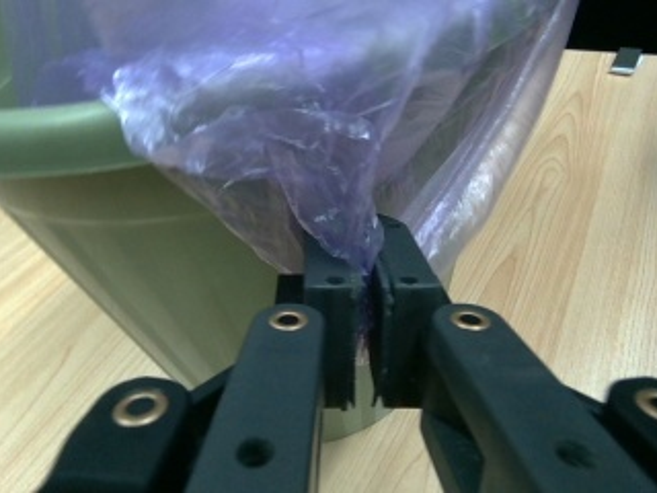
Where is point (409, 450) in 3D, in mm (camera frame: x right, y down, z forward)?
(40, 100, 219)

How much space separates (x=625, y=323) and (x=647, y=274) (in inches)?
1.74

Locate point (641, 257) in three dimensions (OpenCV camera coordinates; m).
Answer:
(0.197, 0.007, 0.284)

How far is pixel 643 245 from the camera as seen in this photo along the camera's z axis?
0.291 metres

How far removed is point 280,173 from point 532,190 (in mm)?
307

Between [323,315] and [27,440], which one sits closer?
[323,315]

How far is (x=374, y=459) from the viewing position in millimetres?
218

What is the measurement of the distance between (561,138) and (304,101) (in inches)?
14.55

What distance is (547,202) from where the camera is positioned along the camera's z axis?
0.329 metres

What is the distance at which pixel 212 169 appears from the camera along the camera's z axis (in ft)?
0.255

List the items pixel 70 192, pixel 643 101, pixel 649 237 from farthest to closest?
1. pixel 643 101
2. pixel 649 237
3. pixel 70 192

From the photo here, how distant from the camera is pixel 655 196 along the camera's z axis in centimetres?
32.1

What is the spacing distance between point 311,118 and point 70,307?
0.306 meters

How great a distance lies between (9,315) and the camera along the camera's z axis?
0.318 metres

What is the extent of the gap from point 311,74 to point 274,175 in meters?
0.019

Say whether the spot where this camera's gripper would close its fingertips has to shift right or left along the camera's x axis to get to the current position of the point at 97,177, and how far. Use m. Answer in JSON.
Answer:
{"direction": "left", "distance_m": 0.050}

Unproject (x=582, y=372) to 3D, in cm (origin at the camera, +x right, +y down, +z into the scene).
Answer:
(13.3, 6.6, 23.6)

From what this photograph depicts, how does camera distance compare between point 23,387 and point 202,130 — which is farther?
point 23,387

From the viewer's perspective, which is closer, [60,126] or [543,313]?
[60,126]

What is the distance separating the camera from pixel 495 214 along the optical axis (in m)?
0.326

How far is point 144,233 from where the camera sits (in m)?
0.097

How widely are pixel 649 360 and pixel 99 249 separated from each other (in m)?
0.265

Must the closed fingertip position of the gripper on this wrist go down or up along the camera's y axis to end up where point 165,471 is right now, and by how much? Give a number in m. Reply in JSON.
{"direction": "down", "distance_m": 0.019}

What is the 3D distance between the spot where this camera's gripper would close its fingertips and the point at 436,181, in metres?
0.035

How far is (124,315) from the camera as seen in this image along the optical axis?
14.6 centimetres

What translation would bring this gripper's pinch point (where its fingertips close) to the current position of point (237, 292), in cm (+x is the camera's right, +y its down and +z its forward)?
(-3.2, 0.5, 1.0)

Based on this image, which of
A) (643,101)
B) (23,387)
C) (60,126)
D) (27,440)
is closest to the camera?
(60,126)
